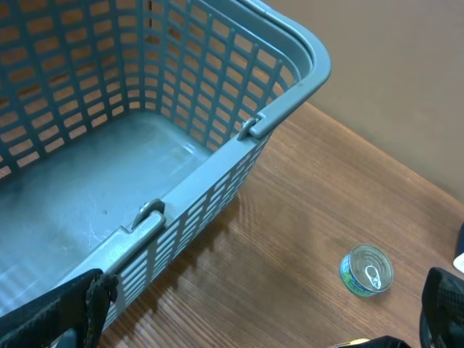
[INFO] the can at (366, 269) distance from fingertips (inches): 16.9
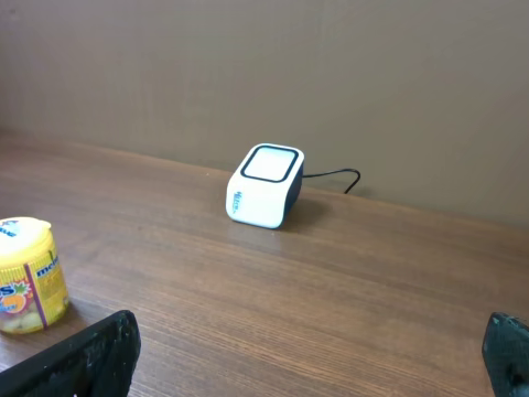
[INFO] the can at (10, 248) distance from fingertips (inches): 12.4
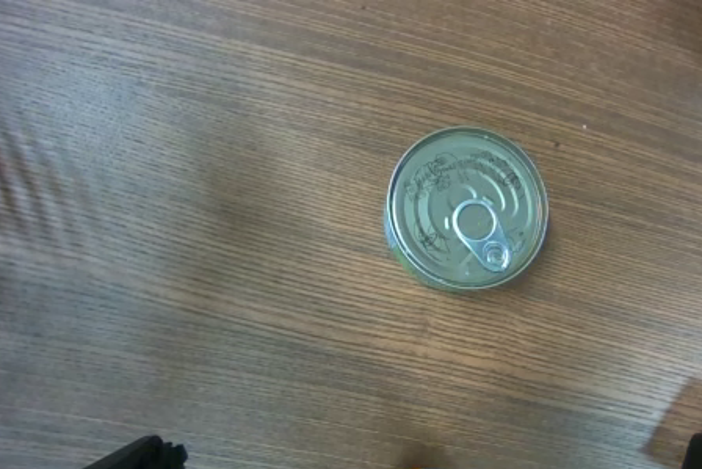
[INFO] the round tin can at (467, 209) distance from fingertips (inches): 6.1
